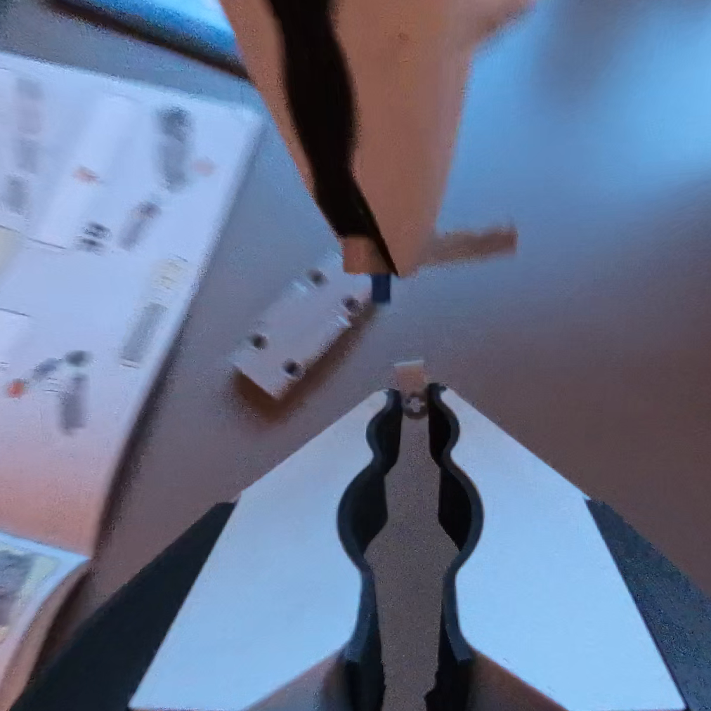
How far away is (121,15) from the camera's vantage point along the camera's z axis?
0.274 metres

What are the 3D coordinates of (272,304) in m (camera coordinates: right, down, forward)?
(-0.029, -0.017, 0.224)

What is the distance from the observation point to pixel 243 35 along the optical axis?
0.131 metres

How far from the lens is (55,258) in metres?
0.236

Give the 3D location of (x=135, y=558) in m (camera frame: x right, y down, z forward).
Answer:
(-0.074, 0.071, 0.193)

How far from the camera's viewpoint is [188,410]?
0.211m

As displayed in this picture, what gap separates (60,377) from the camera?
0.214m

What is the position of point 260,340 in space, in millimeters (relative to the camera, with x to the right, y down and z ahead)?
(-33, -3, 215)

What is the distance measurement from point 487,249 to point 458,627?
0.398 ft

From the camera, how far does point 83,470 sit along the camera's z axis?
0.651ft

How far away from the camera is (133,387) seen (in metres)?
0.210

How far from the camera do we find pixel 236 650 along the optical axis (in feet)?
0.224

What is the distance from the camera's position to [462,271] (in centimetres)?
22.2
